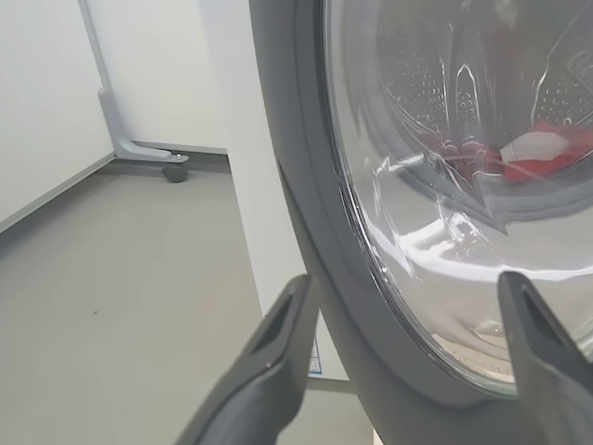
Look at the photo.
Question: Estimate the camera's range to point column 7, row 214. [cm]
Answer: Approximately 85.0 centimetres.

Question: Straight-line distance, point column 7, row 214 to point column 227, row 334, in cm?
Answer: Approximately 45.1 centimetres.

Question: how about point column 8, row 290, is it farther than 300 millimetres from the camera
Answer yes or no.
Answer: Yes.

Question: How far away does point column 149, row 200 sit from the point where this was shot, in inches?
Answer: Approximately 35.5 inches.

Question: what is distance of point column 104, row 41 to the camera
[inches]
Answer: Approximately 36.6 inches.

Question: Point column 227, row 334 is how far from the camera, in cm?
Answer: Approximately 65.5 centimetres.

